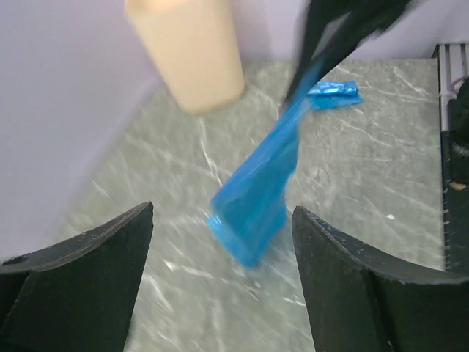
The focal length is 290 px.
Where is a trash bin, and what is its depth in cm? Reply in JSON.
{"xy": [187, 36], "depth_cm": 56.3}
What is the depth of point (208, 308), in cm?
45.6
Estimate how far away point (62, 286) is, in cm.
7.2
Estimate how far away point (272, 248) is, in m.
0.487
